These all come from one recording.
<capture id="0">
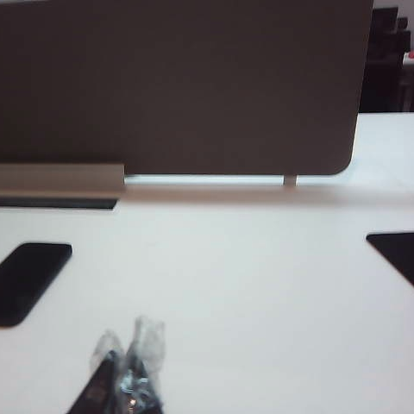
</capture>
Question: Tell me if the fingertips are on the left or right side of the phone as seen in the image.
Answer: Right.

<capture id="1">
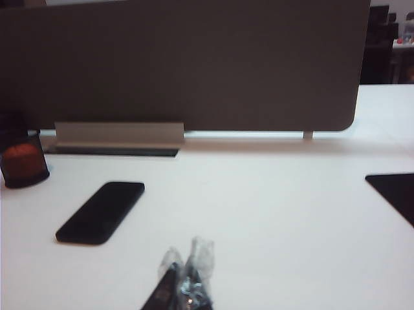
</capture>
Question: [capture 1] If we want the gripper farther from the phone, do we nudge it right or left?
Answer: Right.

